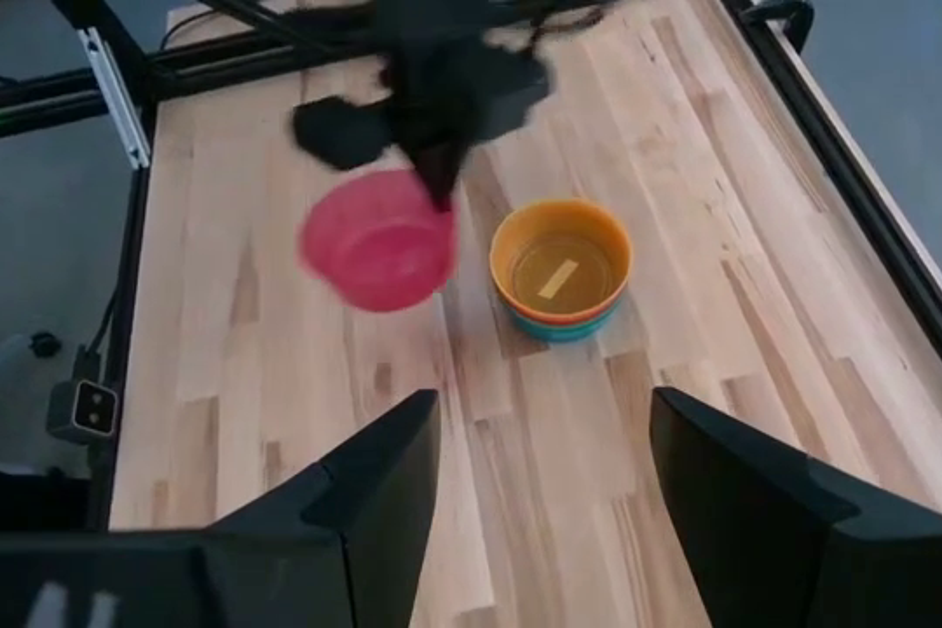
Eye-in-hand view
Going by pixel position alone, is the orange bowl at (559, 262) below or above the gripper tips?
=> Above.
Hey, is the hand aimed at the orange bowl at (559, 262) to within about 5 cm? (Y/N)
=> N.
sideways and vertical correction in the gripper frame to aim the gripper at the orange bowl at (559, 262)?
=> Right by 4.6 cm, then down by 8.8 cm.
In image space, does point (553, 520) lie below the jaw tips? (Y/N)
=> Y.
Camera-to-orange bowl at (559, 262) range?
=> 54.5 cm.
